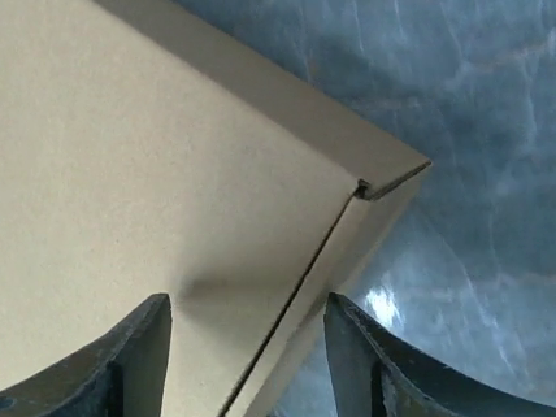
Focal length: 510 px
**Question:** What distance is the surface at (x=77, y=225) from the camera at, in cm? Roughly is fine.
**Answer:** It's 17 centimetres away.

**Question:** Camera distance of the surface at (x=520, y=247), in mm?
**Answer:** It's roughly 160 millimetres from the lens.

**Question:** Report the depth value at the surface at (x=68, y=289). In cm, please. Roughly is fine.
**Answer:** I'd say 18 centimetres.

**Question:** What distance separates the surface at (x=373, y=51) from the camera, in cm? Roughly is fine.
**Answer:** Somewhere near 17 centimetres.

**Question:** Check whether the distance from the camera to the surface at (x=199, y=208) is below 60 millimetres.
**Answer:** No.

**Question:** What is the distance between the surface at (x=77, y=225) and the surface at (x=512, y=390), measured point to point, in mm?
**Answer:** Somewhere around 158 millimetres.

